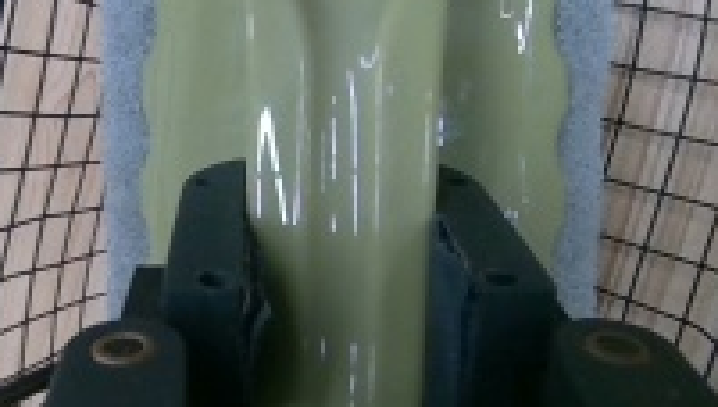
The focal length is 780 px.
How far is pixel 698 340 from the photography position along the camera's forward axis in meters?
0.189

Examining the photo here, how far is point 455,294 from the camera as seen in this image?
0.083 meters

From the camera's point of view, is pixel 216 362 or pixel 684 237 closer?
pixel 216 362

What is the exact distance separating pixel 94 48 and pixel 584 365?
0.189 metres

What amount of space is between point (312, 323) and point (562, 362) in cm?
2.7

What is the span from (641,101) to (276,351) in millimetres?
130

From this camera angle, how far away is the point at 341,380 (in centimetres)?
8.8

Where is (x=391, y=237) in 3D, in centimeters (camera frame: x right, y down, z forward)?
(0.3, 0.4, 8.7)

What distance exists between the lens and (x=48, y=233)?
9.14 inches

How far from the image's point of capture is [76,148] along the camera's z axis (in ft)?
0.741

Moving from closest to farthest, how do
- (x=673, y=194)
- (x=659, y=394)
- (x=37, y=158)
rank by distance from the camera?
(x=659, y=394)
(x=673, y=194)
(x=37, y=158)

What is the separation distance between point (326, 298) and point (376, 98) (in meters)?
0.023

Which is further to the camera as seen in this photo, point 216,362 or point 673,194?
point 673,194

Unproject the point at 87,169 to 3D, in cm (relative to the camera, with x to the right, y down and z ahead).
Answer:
(-8.2, -1.0, 22.6)

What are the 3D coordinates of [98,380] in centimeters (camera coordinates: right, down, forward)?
(-2.3, 1.5, 6.5)

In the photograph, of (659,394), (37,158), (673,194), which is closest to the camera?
(659,394)

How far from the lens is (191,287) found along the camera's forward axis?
75 millimetres

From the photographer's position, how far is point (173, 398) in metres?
0.064

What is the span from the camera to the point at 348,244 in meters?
0.086

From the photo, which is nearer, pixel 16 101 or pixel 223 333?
pixel 223 333

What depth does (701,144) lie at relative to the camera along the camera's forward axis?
7.20 inches

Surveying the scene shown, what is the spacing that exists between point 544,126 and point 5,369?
0.685 feet
